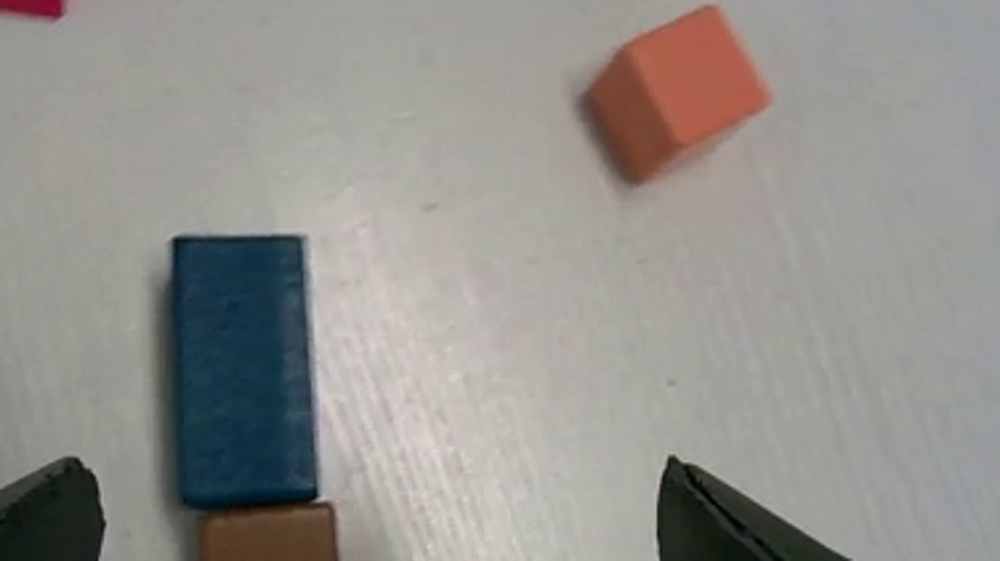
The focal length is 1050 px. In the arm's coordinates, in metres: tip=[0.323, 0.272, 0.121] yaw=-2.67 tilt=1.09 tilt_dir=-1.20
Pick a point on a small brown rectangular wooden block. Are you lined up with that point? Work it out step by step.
Small brown rectangular wooden block: at (269, 557)
Going straight down, the gripper lands at: (317, 517)
Offset right in the picture ≈ -0.010 m
Offset up in the picture ≈ -0.008 m
Picture right, in the arm's axes = (cos(yaw), sin(yaw)) = (cos(-2.67), sin(-2.67)) = (-0.891, -0.454)
Picture up, in the arm's axes = (-sin(yaw), cos(yaw)) = (0.454, -0.891)
Move = offset right × picture right + offset up × picture up = -0.010 × (-0.891, -0.454) + (-0.008) × (0.454, -0.891) = (0.005, 0.012) m
New position = tip + move = (0.323, 0.272) + (0.005, 0.012) = (0.328, 0.284) m
Length of the move = √(0.005² + 0.012²) = 0.013 m
Lined up (within 0.02 m)? 0.013 < 0.02, so yes
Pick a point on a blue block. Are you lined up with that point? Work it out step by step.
Blue block: at (240, 288)
Going straight down, the gripper lands at: (317, 517)
Offset right in the picture ≈ -0.018 m
Offset up in the picture ≈ 0.050 m
Picture right, in the arm's axes = (cos(yaw), sin(yaw)) = (cos(-2.67), sin(-2.67)) = (-0.891, -0.454)
Picture up, in the arm's axes = (-sin(yaw), cos(yaw)) = (0.454, -0.891)
Move = offset right × picture right + offset up × picture up = -0.018 × (-0.891, -0.454) + 0.050 × (0.454, -0.891) = (0.039, -0.036) m
New position = tip + move = (0.323, 0.272) + (0.039, -0.036) = (0.362, 0.236) m
Length of the move = √(0.039² + (-0.036)²) = 0.053 m
Lined up (within 0.02 m)? 0.053 ≥ 0.02, so no
